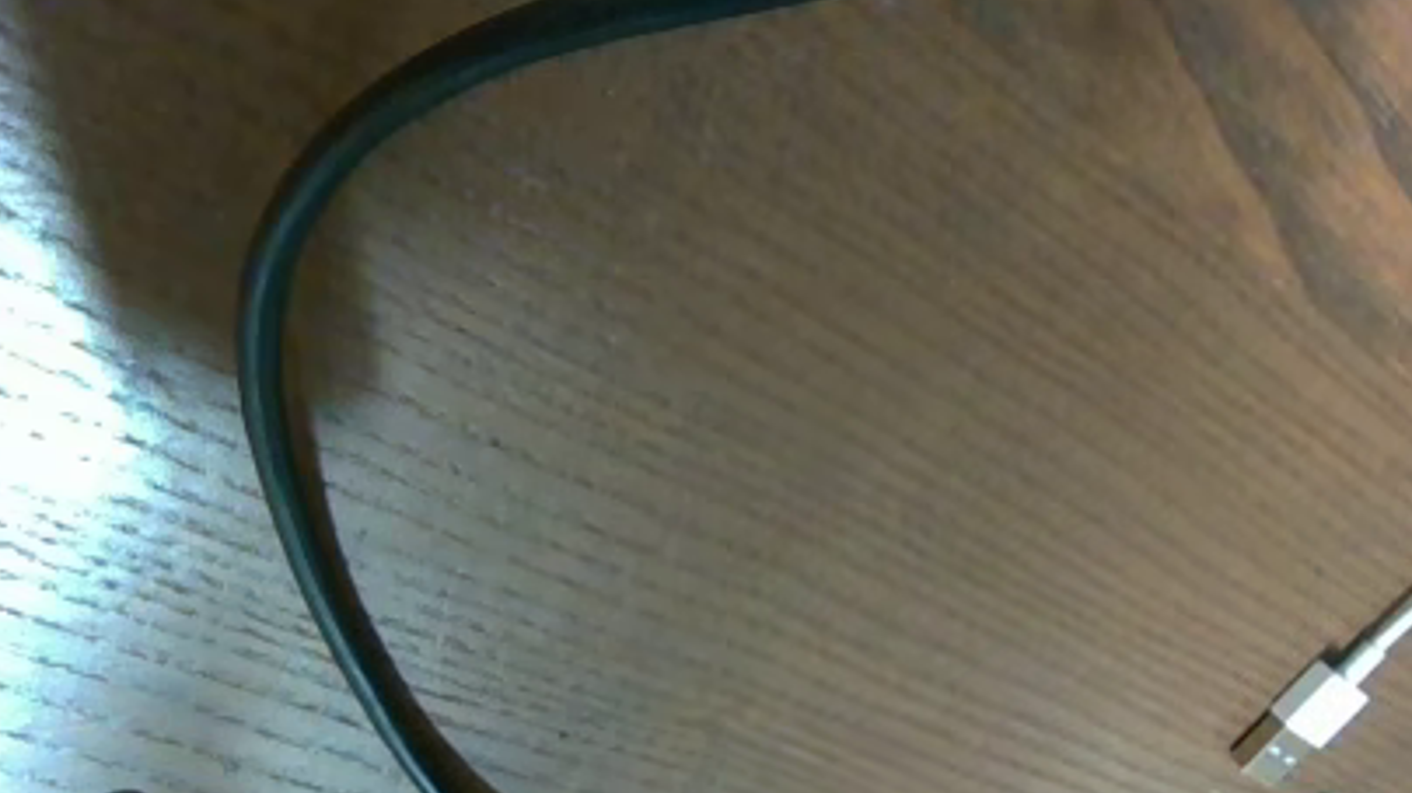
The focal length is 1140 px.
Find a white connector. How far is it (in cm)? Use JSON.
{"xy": [1322, 700], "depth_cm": 21.9}
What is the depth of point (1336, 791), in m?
0.240
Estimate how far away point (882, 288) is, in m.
0.148
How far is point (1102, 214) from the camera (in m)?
0.153
